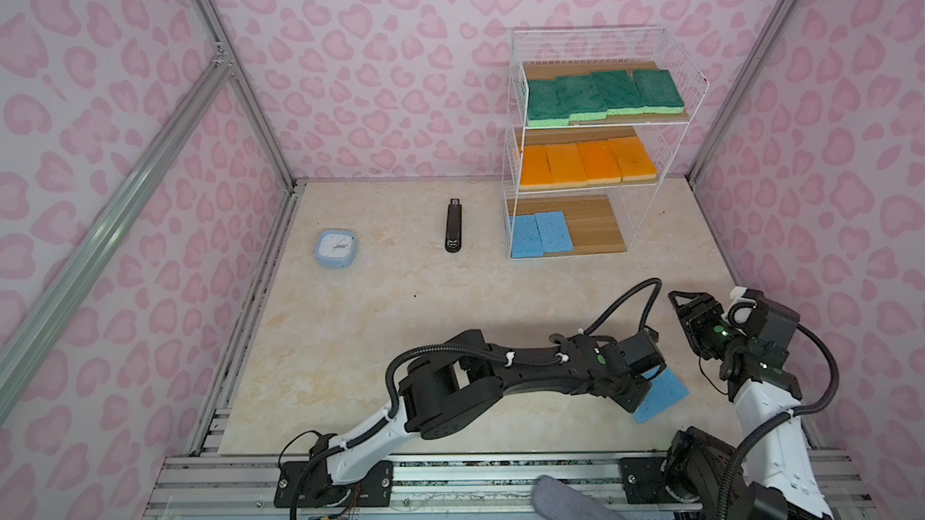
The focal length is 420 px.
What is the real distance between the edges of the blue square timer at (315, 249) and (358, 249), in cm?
10.5
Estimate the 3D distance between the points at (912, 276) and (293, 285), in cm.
118.1
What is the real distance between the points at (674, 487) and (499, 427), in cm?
30.8
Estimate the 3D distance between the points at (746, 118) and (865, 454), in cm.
72.0
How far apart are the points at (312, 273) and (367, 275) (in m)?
0.13
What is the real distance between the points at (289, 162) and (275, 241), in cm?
23.3
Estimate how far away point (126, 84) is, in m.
0.71
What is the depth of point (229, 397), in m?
0.87
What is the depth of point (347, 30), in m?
0.94
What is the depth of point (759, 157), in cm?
100.6
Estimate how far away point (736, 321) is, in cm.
71.8
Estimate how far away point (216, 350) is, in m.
0.94
